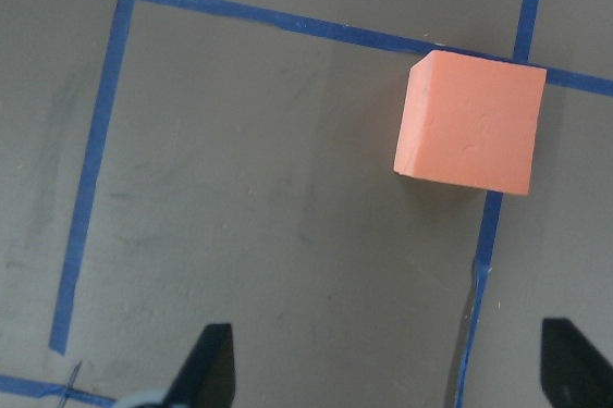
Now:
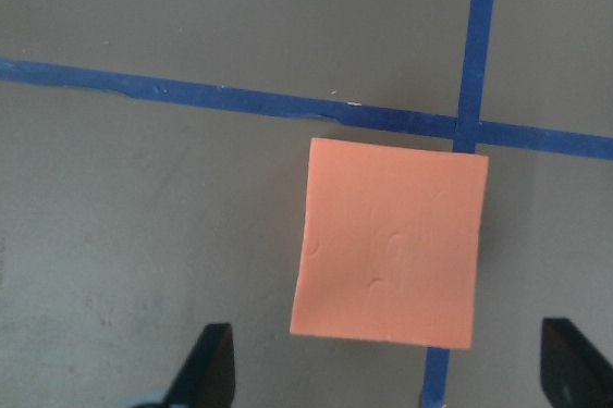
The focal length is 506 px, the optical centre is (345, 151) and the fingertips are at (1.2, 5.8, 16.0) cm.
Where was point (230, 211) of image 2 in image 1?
[345, 116]
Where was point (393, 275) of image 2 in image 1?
[481, 143]
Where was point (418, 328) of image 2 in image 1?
[495, 178]
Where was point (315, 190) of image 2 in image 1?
[433, 84]
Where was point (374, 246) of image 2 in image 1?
[469, 123]
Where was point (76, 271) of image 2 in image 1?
[231, 151]
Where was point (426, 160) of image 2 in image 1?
[506, 69]
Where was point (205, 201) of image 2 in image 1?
[328, 107]
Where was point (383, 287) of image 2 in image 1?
[474, 150]
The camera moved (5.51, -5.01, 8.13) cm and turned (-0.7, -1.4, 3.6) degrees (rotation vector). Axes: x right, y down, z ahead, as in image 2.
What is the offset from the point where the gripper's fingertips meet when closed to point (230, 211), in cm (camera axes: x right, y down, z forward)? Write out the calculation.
In image 1: (345, 116)
Lens distortion: small
Without the rotation = (345, 116) rotated by (0.7, 1.4, -3.6) degrees = (355, 109)
Disparity in x = 355 - 230 = 125 px
Pixels from centre = 355 - 345 = 10 px
Depth = (focal length * move right - pixels from centre * move ahead) / disparity = (506 * 5.51 - 10 * 8.13) / 125 = (2788.06 - 81.3) / 125 = 2706.76 / 125 = 21.7 cm
Right of the camera = (x - centre x) * depth / focal length = (230 - 345) * 21.7 / 506 = -4.9 cm
Down from the camera = (y - centre y) * depth / focal length = (211 - 151) * 21.7 / 506 = 2.6 cm
Offset = (right, down, depth) - fingertips = (-4.9, 2.6, 21.7) - (1.2, 5.8, 16.0) = (-6.1, -3.2, 5.7) cm
If I closed now, would that point be between the fingertips? no
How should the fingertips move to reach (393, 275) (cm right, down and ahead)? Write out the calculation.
In image 1: (481, 143)
Lens distortion: small
Without the rotation = (481, 143) rotated by (0.7, 1.4, -3.6) degrees = (493, 128)
Disparity in y = 128 - 275 = -147 px
Pixels from centre = 128 - 151 = -23 px
Depth = (focal length * move down - pixels from centre * move ahead) / disparity = (506 * (-5.01) - (-23) * 8.13) / (-147) = (-2535.06 - (-186.99)) / (-147) = -2348.07 / (-147) = 16.0 cm
Right of the camera = (x - centre x) * depth / focal length = (393 - 345) * 16.0 / 506 = 1.5 cm
Down from the camera = (y - centre y) * depth / focal length = (275 - 151) * 16.0 / 506 = 3.9 cm
Offset = (right, down, depth) - fingertips = (1.5, 3.9, 16.0) - (1.2, 5.8, 16.0) = (0.3, -1.9, 0.0) cm
If I closed now, would that point be between the fingertips? no
